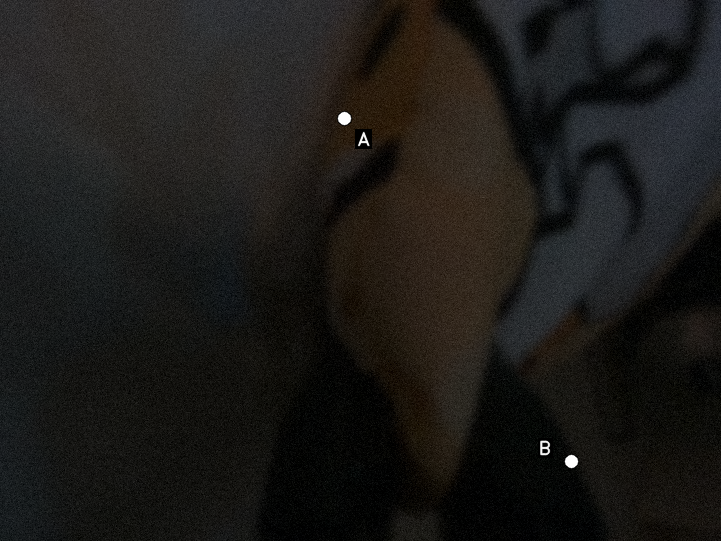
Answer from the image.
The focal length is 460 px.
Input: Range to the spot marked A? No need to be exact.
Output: Roughly 7cm
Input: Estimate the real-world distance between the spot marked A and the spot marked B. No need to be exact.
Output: Roughly 6cm
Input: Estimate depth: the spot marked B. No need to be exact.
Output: Roughly 6cm
